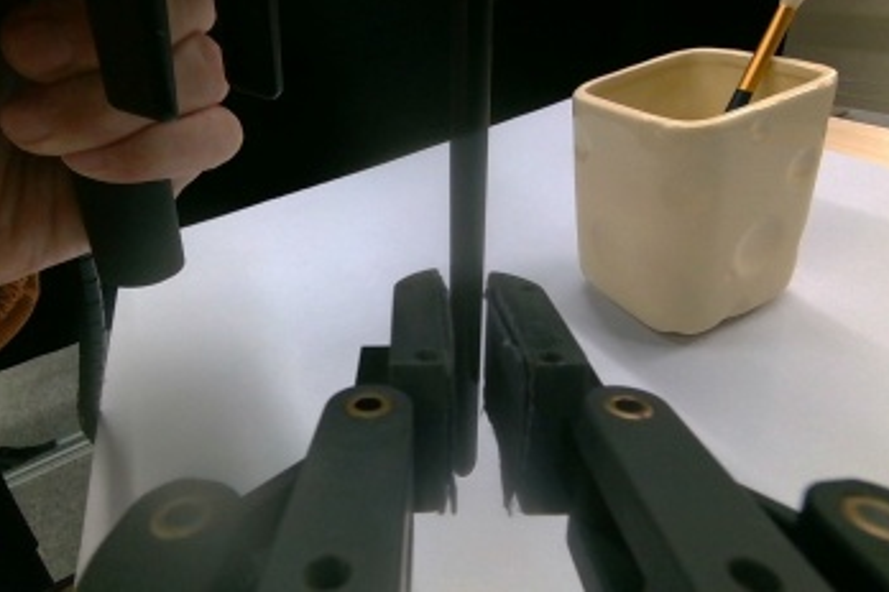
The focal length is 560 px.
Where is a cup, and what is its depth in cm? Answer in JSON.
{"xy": [693, 174], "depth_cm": 21.4}
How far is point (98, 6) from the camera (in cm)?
10.2
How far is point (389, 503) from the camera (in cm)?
5.5
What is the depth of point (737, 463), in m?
0.209
